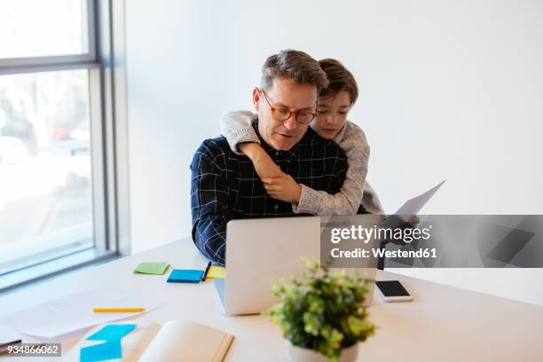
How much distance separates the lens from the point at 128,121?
141 inches

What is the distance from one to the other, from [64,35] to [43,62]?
0.80 feet

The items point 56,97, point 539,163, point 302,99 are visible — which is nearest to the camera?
point 302,99

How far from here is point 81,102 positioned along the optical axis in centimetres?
355

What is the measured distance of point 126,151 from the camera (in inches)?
143

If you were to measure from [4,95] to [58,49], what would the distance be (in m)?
0.40

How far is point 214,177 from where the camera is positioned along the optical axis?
205 cm

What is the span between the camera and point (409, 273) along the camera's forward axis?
9.76 ft

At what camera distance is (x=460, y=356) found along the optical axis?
1425 mm

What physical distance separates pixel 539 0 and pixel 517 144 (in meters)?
0.56

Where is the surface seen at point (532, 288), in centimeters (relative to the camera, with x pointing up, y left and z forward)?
(-45, -108, 266)

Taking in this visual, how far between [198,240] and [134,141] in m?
1.78

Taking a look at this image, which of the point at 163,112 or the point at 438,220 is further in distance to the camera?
the point at 163,112

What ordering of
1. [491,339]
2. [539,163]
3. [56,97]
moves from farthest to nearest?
[56,97] > [539,163] > [491,339]

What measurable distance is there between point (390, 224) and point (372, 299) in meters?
0.88

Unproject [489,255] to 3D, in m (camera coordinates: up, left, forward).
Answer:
(-0.33, -0.94, 2.78)

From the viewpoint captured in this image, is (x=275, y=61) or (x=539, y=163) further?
(x=539, y=163)

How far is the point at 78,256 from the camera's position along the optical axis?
12.0 feet

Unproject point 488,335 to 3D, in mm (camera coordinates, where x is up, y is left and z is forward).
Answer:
(-371, -520, 1536)

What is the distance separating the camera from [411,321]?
1.59 m

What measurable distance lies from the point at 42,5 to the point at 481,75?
217cm

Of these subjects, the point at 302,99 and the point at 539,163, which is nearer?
the point at 302,99

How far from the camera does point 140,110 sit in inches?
140
